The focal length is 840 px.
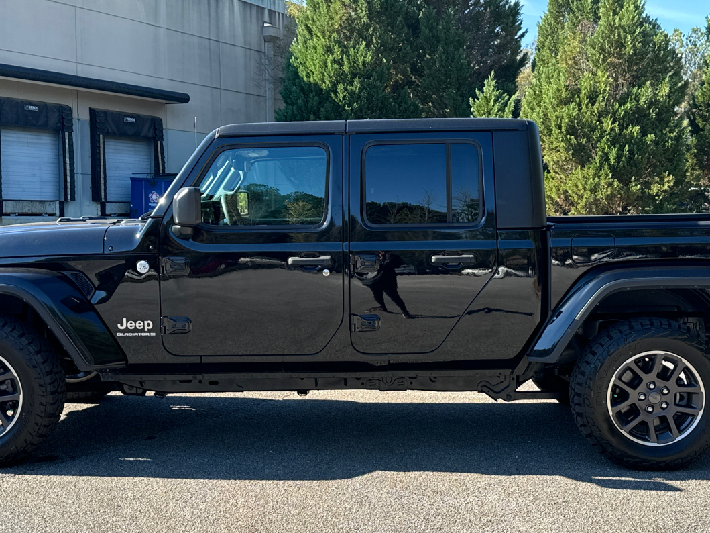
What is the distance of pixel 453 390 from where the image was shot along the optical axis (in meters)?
4.96

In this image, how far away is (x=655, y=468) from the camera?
476 centimetres

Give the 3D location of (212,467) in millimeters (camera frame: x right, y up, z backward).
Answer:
(-836, -1177, -4947)

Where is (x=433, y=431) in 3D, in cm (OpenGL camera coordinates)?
(53, -112, -569)

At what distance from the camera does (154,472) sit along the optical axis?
16.0ft

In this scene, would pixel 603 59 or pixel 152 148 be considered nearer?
pixel 603 59

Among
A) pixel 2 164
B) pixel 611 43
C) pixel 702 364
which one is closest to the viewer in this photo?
pixel 702 364

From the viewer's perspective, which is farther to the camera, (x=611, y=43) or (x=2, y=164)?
(x=2, y=164)

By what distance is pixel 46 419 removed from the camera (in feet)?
16.1

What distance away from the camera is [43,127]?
86.0 ft

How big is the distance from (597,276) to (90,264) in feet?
9.63

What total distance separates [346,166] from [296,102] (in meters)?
21.5

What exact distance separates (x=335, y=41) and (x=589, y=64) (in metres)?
9.10

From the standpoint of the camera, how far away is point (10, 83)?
25.5 m

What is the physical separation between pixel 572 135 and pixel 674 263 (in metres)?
14.6

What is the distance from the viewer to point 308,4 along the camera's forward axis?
26.3 meters

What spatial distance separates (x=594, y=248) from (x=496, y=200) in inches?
24.8

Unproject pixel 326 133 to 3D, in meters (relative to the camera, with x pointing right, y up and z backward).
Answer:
(-0.17, 0.78, -5.02)

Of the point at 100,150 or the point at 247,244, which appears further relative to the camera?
the point at 100,150

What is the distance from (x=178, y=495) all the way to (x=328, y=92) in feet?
71.6

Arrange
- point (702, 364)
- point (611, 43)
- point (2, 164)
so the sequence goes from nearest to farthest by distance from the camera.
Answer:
point (702, 364)
point (611, 43)
point (2, 164)

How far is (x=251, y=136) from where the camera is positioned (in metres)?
5.01

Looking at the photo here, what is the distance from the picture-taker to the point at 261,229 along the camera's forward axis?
4.95m
